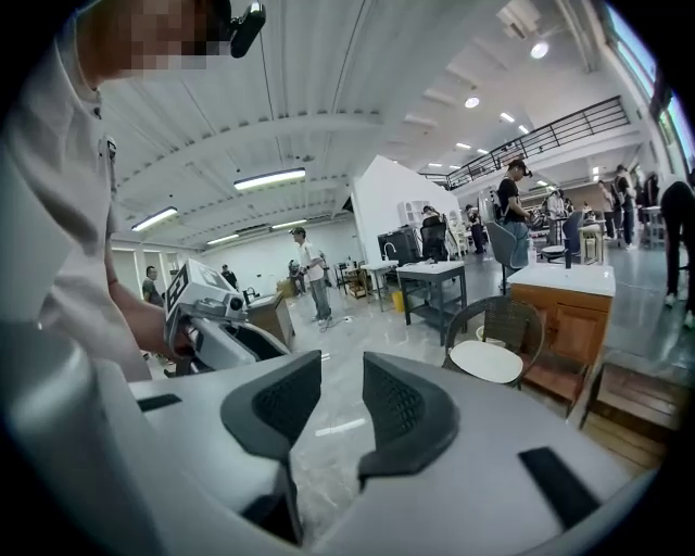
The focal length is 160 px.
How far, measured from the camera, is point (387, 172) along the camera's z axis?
13.760ft

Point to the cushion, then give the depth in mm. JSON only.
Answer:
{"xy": [488, 359], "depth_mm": 669}

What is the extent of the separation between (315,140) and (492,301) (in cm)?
286.2

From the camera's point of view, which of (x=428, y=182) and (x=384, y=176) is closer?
(x=384, y=176)

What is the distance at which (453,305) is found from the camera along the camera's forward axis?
1693 mm

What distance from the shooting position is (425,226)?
112.00 inches

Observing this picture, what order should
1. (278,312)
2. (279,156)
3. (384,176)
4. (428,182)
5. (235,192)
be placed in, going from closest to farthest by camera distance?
(278,312), (279,156), (235,192), (384,176), (428,182)

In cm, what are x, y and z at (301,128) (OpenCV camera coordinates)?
(-55.3, -178.5, 159.1)

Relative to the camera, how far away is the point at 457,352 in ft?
2.657

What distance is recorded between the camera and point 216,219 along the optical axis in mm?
3873

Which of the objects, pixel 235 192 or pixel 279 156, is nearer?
pixel 279 156

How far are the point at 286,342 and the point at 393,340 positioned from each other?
1268mm

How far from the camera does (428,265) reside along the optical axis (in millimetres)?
1781

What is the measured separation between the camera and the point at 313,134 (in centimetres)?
189.5

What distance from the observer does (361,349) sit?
1.815 metres

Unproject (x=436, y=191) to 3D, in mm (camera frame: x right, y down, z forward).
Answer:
(2992, -2748, 4759)

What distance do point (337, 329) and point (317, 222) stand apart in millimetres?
4186

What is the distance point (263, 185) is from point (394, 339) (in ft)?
12.316
